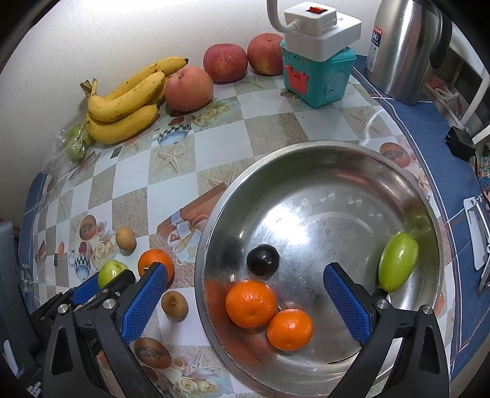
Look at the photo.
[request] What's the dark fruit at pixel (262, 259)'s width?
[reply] Just about 27 mm.
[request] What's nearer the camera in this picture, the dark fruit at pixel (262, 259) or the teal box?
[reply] Going with the dark fruit.
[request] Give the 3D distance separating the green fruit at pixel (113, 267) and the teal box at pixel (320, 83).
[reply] Approximately 311 mm.
